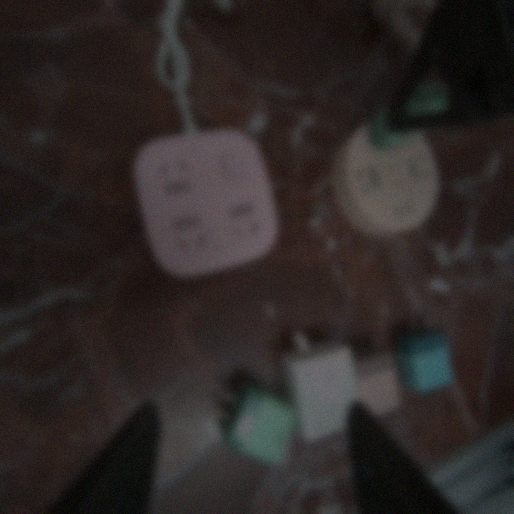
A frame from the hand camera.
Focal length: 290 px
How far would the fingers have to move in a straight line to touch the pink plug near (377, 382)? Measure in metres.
Approx. 0.188 metres.

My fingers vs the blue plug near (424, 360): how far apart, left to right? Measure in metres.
Right by 0.153 metres.

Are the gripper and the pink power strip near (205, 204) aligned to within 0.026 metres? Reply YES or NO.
NO.

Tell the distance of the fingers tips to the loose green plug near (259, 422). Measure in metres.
Approx. 0.136 metres.

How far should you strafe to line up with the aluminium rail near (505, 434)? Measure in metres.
Right by 0.269 metres.

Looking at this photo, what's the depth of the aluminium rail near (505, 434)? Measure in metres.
Approx. 0.308 metres.

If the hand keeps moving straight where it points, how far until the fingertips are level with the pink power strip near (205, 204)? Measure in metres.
Approx. 0.147 metres.

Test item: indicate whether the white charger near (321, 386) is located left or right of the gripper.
Right.

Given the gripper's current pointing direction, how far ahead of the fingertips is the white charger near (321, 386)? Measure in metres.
Approx. 0.096 metres.

